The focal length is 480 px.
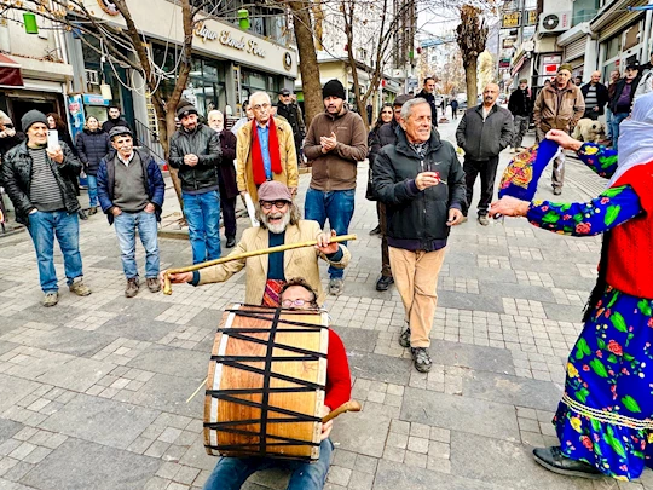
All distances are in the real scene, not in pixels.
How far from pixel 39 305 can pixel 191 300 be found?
1.66m

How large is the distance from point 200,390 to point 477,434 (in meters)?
1.99

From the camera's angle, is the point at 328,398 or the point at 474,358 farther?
the point at 474,358

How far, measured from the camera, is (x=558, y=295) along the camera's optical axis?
202 inches

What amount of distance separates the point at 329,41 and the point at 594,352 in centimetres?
2987

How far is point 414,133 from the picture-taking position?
368 centimetres

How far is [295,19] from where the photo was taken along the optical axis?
904cm

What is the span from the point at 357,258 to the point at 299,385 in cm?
456

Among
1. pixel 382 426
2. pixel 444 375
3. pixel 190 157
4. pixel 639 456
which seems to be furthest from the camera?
pixel 190 157

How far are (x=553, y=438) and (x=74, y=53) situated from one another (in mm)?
14573

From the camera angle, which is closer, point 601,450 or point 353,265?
point 601,450

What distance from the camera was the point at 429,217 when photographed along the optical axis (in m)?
3.68

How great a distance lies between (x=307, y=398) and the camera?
214 cm

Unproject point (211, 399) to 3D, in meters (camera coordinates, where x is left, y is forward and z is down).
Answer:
(0.51, 2.15, 0.69)

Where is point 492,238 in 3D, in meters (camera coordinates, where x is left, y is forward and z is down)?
(-2.57, 7.33, -0.09)

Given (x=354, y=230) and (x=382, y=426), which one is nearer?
(x=382, y=426)

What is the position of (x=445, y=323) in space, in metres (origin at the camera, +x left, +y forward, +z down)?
(-1.15, 4.56, 0.76)

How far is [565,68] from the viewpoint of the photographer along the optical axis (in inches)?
355

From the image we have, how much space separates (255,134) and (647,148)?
4.14m

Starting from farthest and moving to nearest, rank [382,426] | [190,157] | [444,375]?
[190,157] → [444,375] → [382,426]

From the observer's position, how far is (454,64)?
2735 inches

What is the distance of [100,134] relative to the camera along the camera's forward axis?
31.1 ft

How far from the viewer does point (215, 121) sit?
810cm
